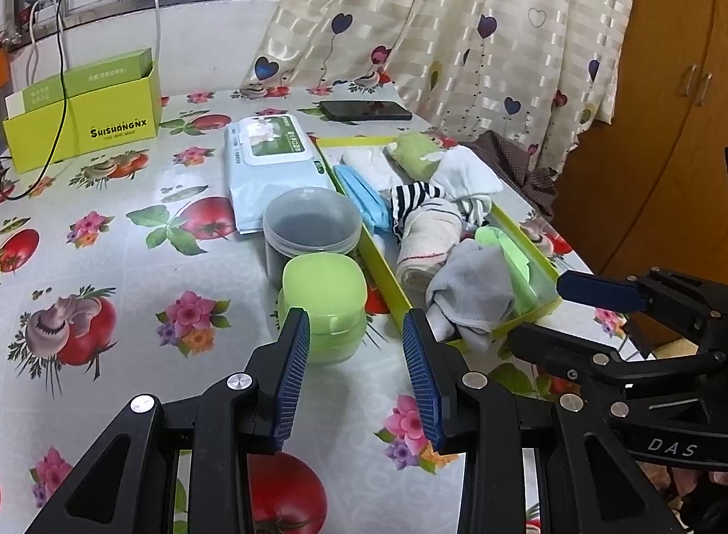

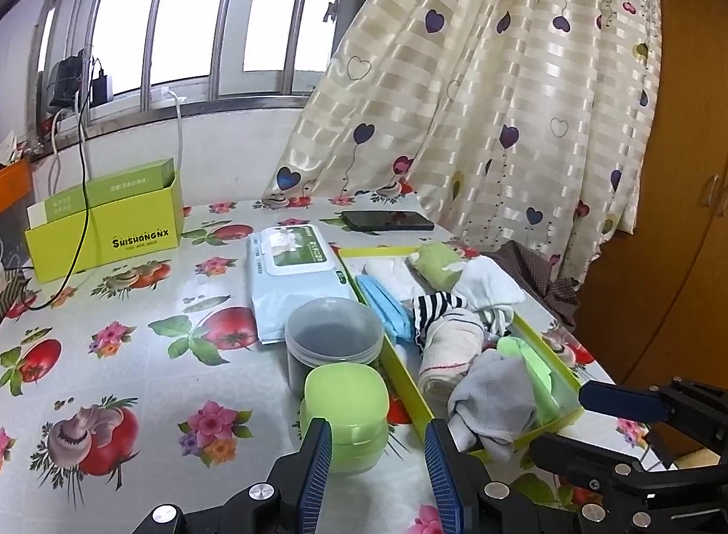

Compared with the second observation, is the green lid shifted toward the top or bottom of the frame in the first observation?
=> top
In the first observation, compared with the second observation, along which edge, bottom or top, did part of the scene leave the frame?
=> top
